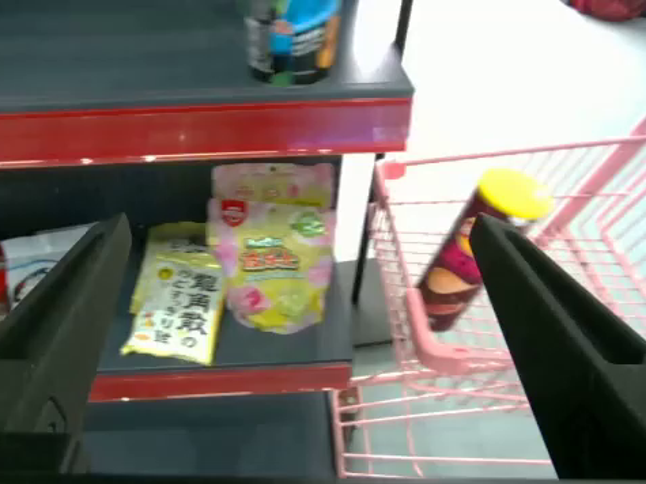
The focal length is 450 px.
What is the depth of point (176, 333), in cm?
66.0
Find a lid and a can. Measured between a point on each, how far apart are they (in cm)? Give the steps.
Lid: pixel (514, 192), depth ≈ 43.1 cm
Can: pixel (294, 26), depth ≈ 30.2 cm
Difference across the image ≈ 24.3 cm
Depth difference = 43.1 - 30.2 = 12.9 cm
Total distance = √(difference across the image² + depth difference²) = √(24.3² + 12.9²) = 27.5 cm
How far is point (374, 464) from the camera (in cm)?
100.5
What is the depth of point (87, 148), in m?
0.34
